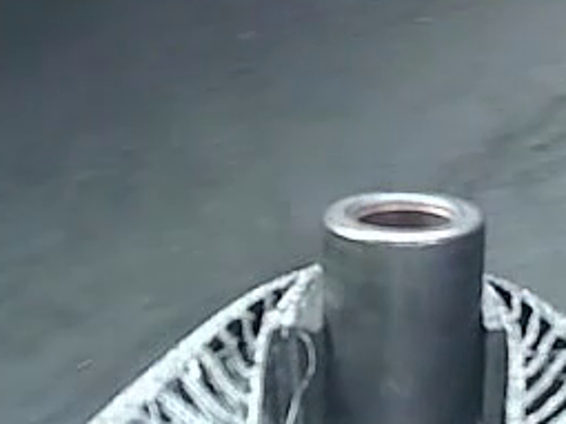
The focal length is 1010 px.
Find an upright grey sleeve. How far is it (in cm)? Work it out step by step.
Position in the image: (398, 345)
Opposite edges: (320, 361), (484, 361)
Span in pixels = 484 - 320 = 164 px
True span: about 2.0 cm
Distance from the camera = focal length * true span / span in pixels = 1010 * 2.0 / 164 = 12.3 cm
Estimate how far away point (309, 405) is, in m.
0.119
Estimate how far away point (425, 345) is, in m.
0.115
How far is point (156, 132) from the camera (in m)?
0.272
